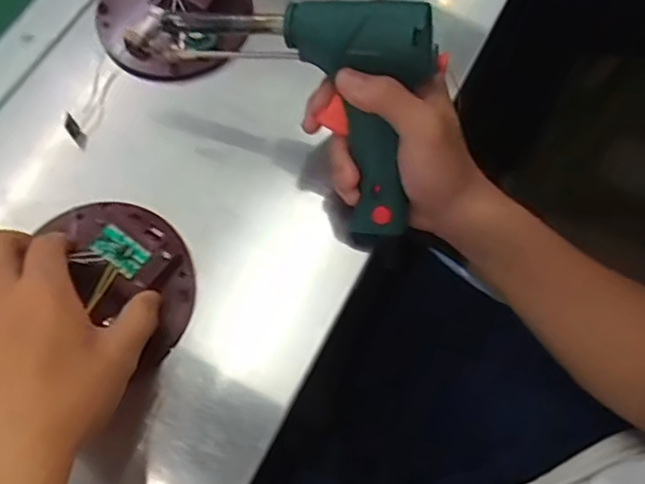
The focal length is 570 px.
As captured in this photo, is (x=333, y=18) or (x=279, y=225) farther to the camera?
(x=279, y=225)

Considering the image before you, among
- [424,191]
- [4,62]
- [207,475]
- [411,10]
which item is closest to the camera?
[411,10]

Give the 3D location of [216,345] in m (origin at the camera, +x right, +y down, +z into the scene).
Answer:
(-0.095, 0.093, 0.517)

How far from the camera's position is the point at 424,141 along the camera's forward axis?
0.327 m

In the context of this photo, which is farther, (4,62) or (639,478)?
(4,62)

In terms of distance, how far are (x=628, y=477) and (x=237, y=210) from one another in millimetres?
351

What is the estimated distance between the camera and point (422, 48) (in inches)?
12.60

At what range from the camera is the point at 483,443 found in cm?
49.9

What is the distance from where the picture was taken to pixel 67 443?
28.2 cm

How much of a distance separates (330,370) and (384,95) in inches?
10.87

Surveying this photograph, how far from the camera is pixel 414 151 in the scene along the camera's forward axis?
335 mm

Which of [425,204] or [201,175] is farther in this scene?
[201,175]

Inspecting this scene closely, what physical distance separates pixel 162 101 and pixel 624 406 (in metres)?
0.427

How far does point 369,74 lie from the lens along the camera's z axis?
33.1 centimetres

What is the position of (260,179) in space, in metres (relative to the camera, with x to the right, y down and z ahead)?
(-0.055, -0.055, 0.509)

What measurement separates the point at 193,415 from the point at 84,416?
8.75 inches

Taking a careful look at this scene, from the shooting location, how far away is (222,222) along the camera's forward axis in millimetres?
511

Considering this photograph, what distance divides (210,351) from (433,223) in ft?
0.804

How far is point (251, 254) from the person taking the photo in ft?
1.710

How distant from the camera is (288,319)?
1.732 ft

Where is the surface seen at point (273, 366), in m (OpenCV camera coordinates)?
(-0.045, 0.113, 0.525)

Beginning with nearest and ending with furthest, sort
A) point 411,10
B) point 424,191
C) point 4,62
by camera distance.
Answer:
1. point 411,10
2. point 424,191
3. point 4,62
